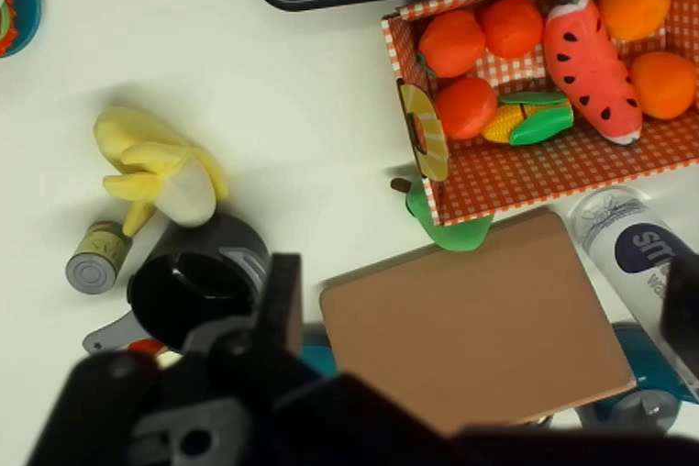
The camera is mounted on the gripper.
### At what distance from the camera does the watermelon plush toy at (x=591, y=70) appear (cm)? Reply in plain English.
The watermelon plush toy at (x=591, y=70) has a depth from the camera of 54.9 cm.

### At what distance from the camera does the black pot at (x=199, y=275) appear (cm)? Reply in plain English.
The black pot at (x=199, y=275) has a depth from the camera of 65.6 cm.

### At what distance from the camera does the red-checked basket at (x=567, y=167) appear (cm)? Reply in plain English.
The red-checked basket at (x=567, y=167) has a depth from the camera of 56.9 cm.

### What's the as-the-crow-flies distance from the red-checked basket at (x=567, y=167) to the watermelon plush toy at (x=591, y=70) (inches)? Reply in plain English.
The distance of the red-checked basket at (x=567, y=167) from the watermelon plush toy at (x=591, y=70) is about 3.2 in.

